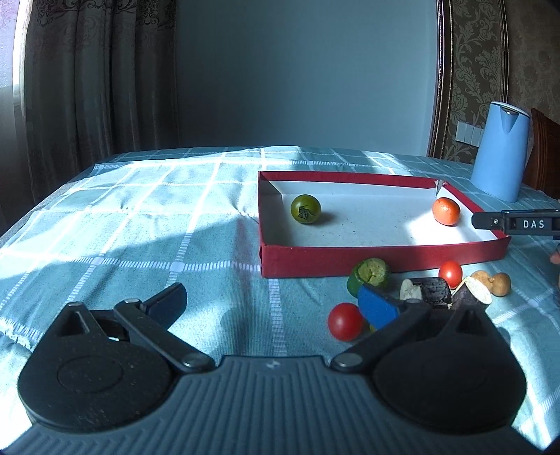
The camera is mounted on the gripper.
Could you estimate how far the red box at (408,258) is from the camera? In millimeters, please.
I'd estimate 216 millimeters.

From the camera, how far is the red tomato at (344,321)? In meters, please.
I'd estimate 0.158 meters.

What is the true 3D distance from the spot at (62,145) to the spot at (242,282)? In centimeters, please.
About 82.8 centimeters apart.

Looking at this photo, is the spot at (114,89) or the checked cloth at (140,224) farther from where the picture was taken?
Looks like the spot at (114,89).

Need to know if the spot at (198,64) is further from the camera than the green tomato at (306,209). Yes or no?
Yes.

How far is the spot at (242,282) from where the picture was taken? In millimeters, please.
The depth is 214 millimeters.

